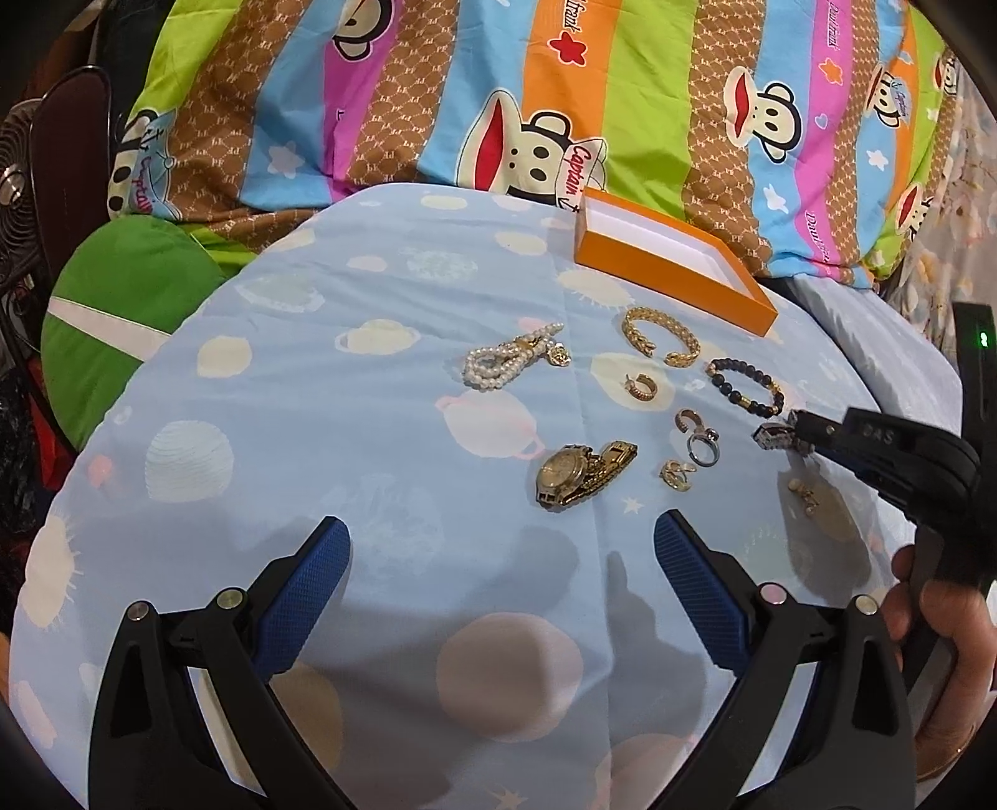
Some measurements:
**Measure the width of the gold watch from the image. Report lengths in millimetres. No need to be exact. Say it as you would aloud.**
Twenty-two millimetres

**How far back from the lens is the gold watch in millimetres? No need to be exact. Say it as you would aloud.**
One hundred forty-seven millimetres

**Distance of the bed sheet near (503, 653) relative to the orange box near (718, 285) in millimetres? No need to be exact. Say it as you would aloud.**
Three hundred twenty-eight millimetres

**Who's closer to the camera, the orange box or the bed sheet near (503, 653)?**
The bed sheet

